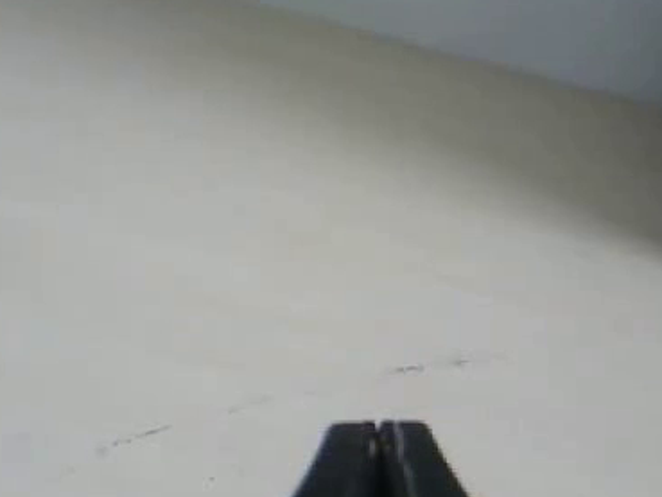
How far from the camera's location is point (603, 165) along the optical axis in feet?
1.82

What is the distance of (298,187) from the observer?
47.6cm

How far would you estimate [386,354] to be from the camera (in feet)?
1.25

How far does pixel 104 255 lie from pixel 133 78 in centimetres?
17.5

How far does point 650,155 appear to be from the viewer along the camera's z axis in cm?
57.7

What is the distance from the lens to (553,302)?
42.9 centimetres

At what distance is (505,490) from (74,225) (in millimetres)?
227

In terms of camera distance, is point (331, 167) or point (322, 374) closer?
point (322, 374)

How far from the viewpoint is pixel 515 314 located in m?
0.42

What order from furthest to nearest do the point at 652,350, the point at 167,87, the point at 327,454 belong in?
the point at 167,87 → the point at 652,350 → the point at 327,454

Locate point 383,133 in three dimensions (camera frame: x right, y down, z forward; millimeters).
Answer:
(32, -70, 539)

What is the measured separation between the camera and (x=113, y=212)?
428 millimetres

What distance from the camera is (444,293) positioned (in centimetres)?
42.1

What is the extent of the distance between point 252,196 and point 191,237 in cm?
5.0

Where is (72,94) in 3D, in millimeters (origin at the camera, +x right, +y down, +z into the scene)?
(-146, -88, 512)

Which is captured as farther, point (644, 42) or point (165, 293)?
point (644, 42)

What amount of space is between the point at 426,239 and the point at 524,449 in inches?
5.50

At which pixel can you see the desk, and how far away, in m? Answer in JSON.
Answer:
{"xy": [160, 217], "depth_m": 0.432}
